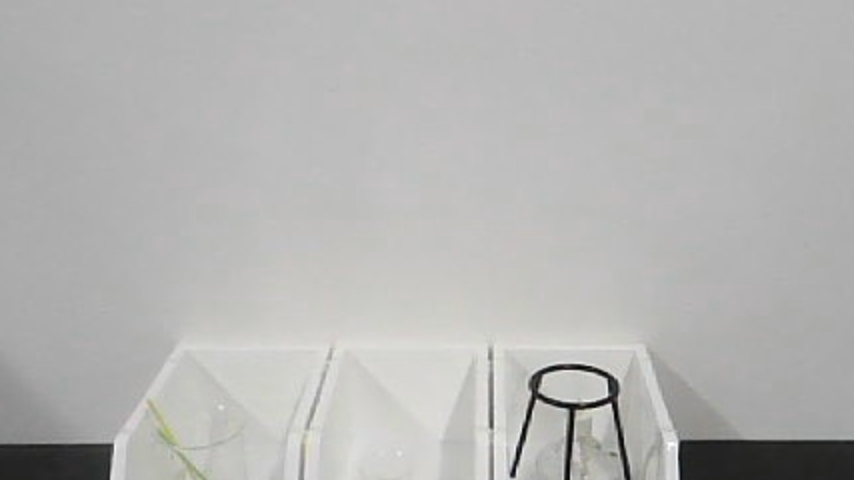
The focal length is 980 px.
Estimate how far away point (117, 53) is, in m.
0.880
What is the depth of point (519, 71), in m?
0.881
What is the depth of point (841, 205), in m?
0.940
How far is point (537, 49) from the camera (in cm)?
87.4
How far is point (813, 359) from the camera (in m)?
1.001
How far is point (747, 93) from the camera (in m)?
0.894
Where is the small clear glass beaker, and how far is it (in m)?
(389, 463), 0.982 m
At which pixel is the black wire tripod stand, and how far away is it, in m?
(611, 395), 0.987 m
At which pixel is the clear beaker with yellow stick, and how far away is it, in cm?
(205, 425), 99.3 cm
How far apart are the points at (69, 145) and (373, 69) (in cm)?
29.5
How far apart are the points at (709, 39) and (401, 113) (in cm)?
28.2
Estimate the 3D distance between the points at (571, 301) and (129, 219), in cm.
43.3
